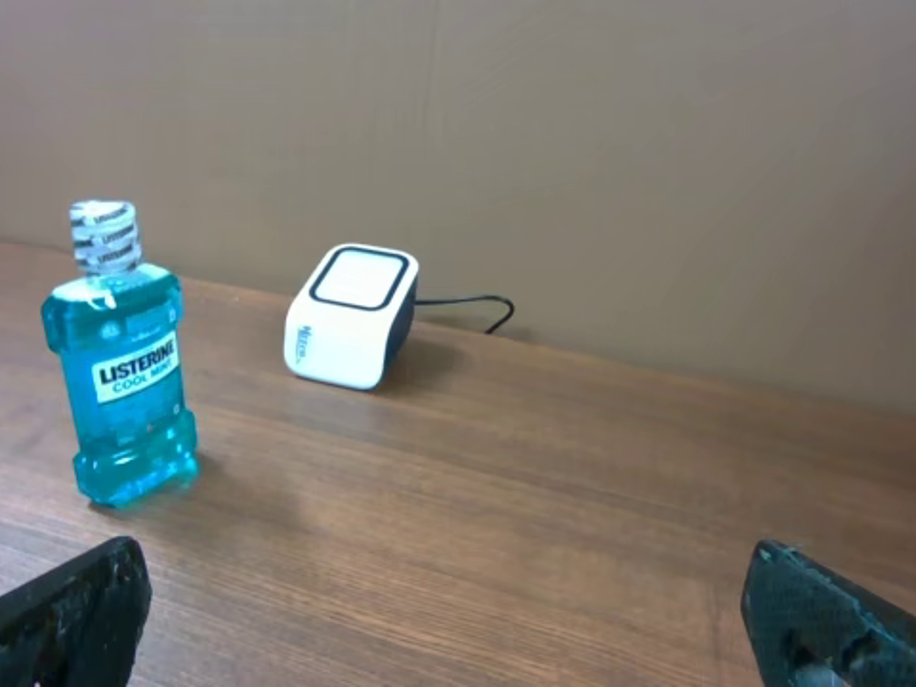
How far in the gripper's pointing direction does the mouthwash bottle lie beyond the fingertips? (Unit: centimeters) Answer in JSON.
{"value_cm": 22.8}
